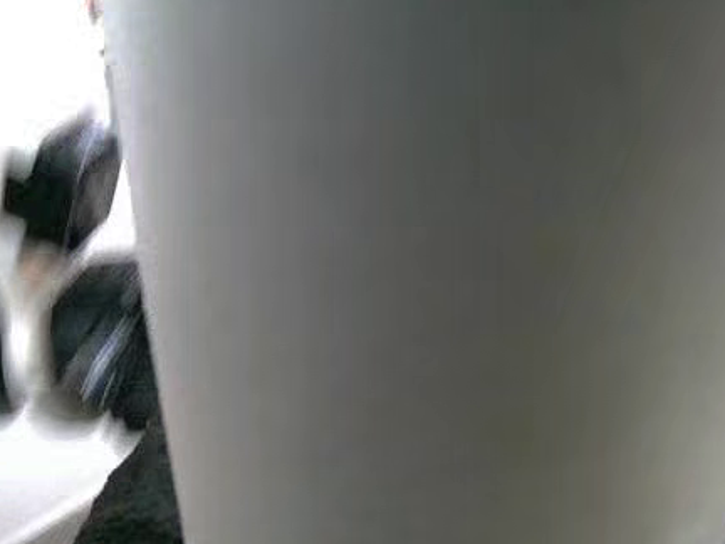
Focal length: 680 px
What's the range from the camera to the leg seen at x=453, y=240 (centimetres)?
about 4.2 centimetres
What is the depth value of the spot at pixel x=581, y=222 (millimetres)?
about 41 millimetres
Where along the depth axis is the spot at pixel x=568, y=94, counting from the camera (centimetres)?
about 3.9 centimetres
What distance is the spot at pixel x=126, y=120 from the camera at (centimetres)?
about 5.0 centimetres
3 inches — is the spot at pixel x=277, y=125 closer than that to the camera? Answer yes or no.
yes
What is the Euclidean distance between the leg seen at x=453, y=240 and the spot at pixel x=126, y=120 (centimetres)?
about 2.6 centimetres
